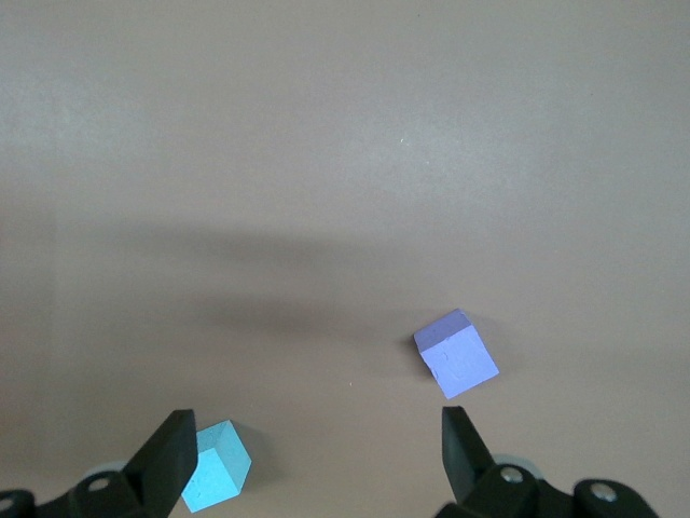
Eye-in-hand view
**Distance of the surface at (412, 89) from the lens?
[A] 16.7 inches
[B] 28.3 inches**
[A]

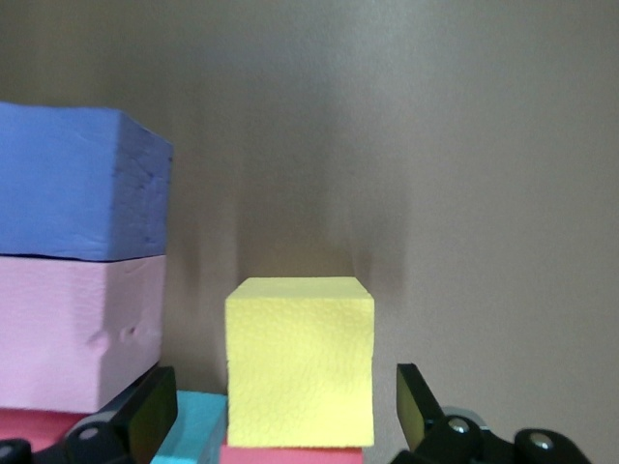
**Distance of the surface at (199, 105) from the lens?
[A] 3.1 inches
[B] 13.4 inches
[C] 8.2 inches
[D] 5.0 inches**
[C]

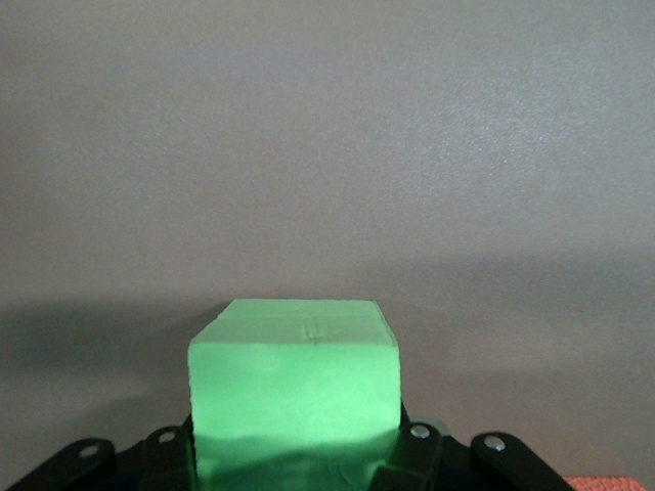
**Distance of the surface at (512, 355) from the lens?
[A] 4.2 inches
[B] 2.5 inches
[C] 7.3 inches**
[C]

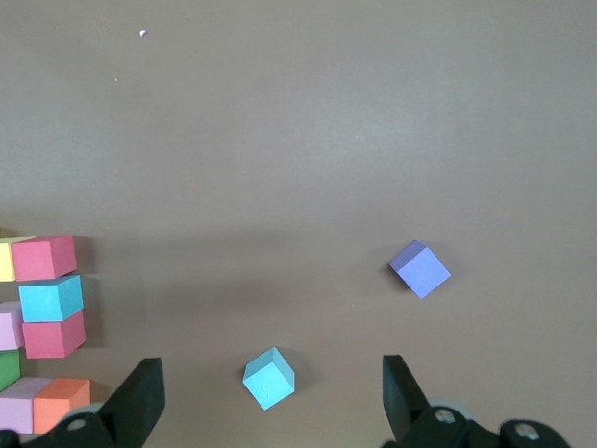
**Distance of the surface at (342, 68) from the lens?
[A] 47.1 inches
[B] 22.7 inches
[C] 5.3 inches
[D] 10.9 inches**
[B]

